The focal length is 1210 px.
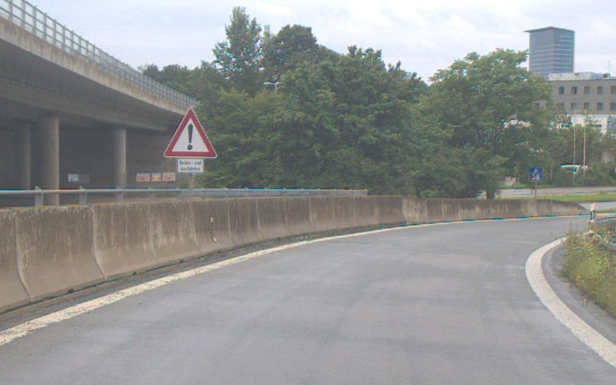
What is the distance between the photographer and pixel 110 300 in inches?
561

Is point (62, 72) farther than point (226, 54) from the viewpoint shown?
Yes

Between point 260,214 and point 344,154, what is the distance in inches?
815

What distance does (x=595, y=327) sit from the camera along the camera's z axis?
536 inches

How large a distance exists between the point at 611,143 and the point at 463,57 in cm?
4958

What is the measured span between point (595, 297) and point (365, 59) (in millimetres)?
35391

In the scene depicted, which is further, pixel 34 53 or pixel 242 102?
pixel 242 102

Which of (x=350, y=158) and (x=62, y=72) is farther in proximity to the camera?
(x=62, y=72)

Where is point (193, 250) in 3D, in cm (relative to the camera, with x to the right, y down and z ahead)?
(-203, 98, 2147)

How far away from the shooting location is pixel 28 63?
52373 mm

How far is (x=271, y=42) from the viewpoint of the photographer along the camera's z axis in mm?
55000

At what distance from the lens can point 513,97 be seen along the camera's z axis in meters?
72.3

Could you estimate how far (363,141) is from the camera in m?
50.9

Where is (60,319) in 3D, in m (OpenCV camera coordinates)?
(-2.55, 1.24, 12.45)

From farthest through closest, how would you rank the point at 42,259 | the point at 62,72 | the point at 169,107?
the point at 62,72
the point at 169,107
the point at 42,259

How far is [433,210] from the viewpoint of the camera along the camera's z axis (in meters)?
51.7

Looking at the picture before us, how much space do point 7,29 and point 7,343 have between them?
3004 cm

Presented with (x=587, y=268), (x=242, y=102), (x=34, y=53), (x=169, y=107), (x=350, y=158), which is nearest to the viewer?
(x=587, y=268)

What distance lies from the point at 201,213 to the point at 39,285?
30.2 ft

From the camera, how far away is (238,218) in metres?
26.1

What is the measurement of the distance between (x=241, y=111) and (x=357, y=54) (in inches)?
218

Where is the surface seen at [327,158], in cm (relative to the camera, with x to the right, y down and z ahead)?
(81, -133, 5035)

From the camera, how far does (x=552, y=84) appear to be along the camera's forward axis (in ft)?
240
